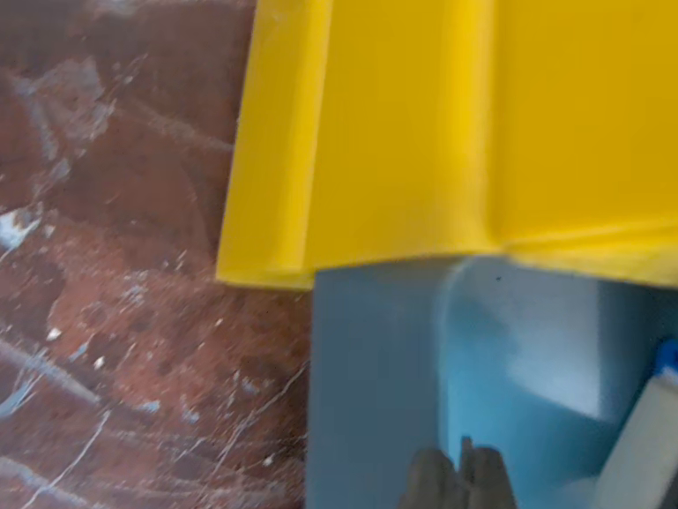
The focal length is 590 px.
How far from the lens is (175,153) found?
0.227 meters

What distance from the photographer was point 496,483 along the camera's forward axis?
0.087 m

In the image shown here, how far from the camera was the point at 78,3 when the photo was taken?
0.706 ft

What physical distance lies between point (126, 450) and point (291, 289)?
69 millimetres

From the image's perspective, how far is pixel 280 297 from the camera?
0.241 m

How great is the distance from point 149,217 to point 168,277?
2.0cm

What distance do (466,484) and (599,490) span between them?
4.6cm

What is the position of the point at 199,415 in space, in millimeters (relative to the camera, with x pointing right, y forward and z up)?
(-44, 228, -49)

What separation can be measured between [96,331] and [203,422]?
4.6 centimetres

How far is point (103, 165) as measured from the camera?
0.713 ft

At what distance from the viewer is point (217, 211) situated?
0.763ft

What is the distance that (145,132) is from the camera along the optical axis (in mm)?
223

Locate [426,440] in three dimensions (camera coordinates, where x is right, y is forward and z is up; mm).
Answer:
(15, 102, -28)

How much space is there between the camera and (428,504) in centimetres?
8.5

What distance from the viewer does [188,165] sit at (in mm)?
229

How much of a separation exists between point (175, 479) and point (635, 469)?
15.7 centimetres

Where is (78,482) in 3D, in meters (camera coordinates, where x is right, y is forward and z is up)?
(-0.075, 0.213, -0.061)

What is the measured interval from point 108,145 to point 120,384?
0.240ft
